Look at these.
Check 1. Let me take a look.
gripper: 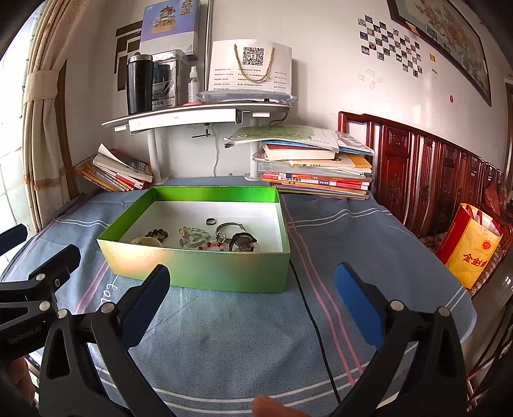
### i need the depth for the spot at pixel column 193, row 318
From the lens, the spot at pixel column 193, row 318 is about 20.9 centimeters away.

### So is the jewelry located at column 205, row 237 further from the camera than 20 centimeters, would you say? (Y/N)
Y

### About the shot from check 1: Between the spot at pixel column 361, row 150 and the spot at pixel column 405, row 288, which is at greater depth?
Ranking the spot at pixel column 361, row 150 and the spot at pixel column 405, row 288 by depth, the farther comes out as the spot at pixel column 361, row 150.

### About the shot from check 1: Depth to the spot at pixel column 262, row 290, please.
The range from the camera to the spot at pixel column 262, row 290 is 24.6 centimeters.

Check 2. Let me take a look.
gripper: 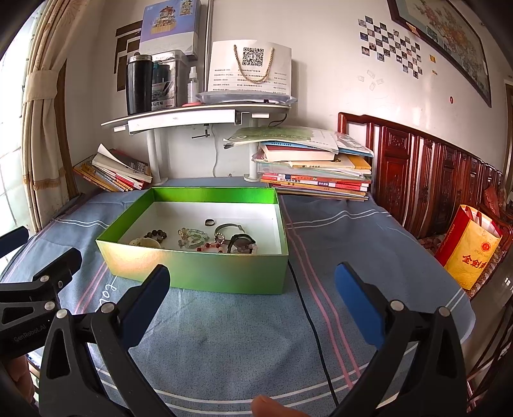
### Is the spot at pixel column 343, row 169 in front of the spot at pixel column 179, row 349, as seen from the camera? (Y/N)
N

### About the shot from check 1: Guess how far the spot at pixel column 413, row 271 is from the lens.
Looking through the camera, the spot at pixel column 413, row 271 is about 25.3 centimeters away.

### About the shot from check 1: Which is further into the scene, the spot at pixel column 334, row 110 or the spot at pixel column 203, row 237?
Of the spot at pixel column 334, row 110 and the spot at pixel column 203, row 237, the one sitting further away is the spot at pixel column 334, row 110.

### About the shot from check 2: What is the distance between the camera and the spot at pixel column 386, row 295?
The spot at pixel column 386, row 295 is at a depth of 22.6 centimeters.

